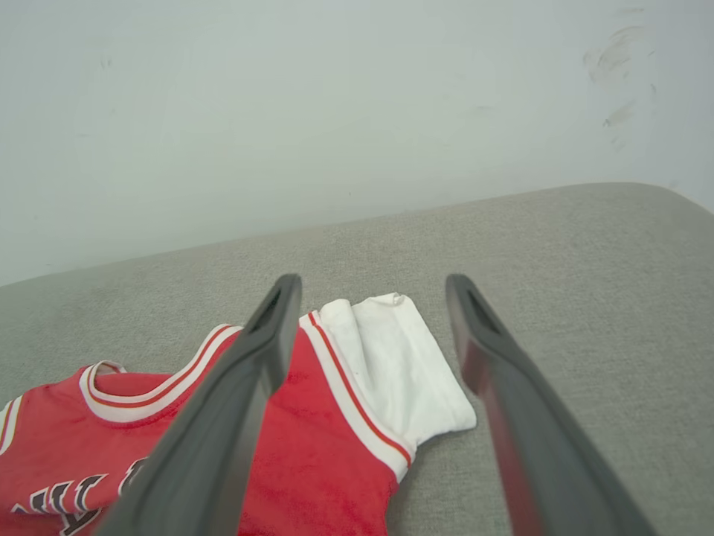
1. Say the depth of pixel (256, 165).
62.2 cm or so.
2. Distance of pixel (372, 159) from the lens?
Close to 60.4 cm.
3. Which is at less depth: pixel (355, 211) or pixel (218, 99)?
The nearer one is pixel (218, 99).
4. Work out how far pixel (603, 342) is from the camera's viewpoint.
It's 24.7 cm away.
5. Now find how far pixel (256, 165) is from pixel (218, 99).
11.5 cm or so.
